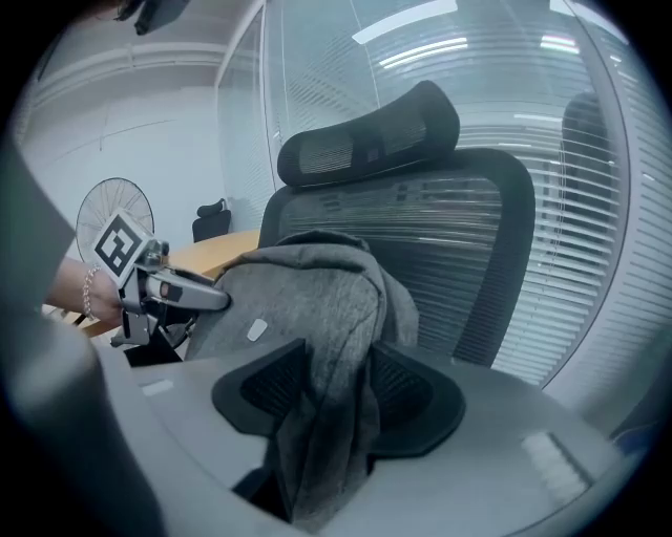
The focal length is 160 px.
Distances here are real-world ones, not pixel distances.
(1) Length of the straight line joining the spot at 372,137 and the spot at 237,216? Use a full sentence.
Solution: As the crow flies, the spot at 372,137 to the spot at 237,216 is 136.3 cm.
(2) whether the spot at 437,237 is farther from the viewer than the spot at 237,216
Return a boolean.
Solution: False
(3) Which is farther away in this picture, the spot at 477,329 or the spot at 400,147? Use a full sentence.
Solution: Between the spot at 477,329 and the spot at 400,147, the object deeper in the scene is the spot at 400,147.
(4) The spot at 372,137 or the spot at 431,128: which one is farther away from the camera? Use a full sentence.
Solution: Depth comparison of the spot at 372,137 and the spot at 431,128: the farther is the spot at 372,137.
